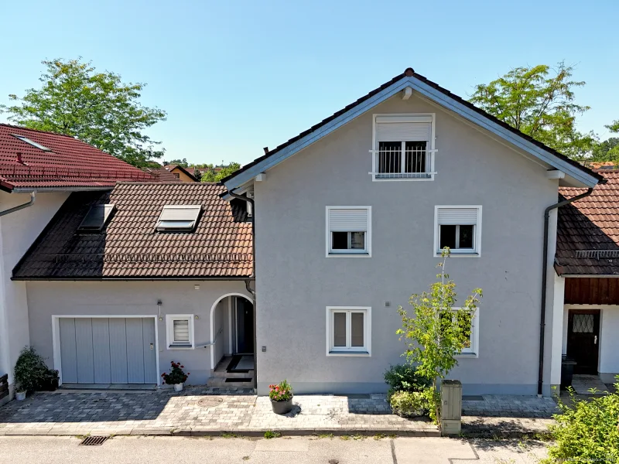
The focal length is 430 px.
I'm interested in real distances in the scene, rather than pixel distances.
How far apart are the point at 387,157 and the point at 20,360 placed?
12092 millimetres

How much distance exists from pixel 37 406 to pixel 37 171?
7008 millimetres

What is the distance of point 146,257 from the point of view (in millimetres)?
12852

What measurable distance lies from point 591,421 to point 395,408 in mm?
5082

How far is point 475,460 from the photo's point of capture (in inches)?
362

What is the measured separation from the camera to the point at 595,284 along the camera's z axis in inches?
470

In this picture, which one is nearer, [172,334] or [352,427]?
[352,427]

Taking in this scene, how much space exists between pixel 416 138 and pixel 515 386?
7482mm

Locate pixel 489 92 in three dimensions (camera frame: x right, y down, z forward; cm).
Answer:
(1291, -1002, 3069)

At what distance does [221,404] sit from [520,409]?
26.3 feet

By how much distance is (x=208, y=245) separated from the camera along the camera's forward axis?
520 inches

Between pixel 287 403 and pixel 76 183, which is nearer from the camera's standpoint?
pixel 287 403

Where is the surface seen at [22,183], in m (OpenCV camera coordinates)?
(-8.06, -1.36, 12.02)

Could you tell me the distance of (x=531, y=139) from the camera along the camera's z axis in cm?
1095

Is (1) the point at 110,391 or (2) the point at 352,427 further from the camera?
(1) the point at 110,391

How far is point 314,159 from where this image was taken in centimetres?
1177

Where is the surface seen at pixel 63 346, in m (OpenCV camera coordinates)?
(-7.68, 3.56, 13.33)

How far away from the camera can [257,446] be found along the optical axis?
393 inches

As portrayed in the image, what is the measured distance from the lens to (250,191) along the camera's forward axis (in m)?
12.4

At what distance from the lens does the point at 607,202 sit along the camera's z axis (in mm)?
13305

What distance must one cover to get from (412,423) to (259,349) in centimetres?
452
